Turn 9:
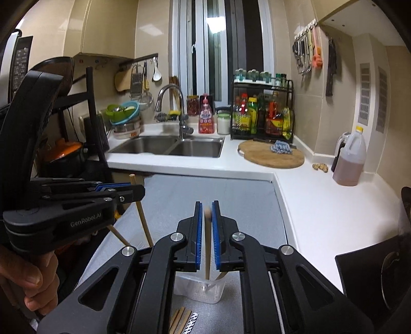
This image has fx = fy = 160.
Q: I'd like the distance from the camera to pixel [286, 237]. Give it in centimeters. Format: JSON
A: {"answer_cm": 35.6}
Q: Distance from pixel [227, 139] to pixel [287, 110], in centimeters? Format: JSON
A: {"answer_cm": 43.6}
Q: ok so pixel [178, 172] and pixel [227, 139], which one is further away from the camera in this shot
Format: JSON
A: {"answer": "pixel [227, 139]"}
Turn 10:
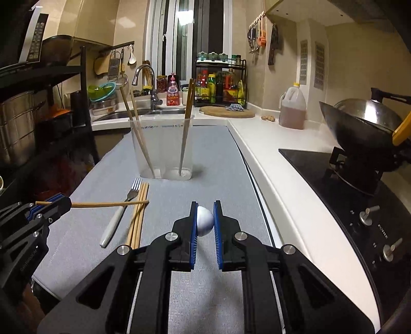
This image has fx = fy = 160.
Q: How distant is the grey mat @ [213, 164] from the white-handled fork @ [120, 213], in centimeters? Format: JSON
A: {"answer_cm": 28.6}
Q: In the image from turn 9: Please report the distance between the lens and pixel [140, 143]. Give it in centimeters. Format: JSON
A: {"answer_cm": 114.2}
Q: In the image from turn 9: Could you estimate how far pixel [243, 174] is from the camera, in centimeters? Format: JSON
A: {"answer_cm": 61.7}
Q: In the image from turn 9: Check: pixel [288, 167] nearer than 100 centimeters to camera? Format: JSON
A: {"answer": true}
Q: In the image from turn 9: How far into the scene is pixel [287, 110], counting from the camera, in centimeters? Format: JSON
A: {"answer_cm": 84.2}
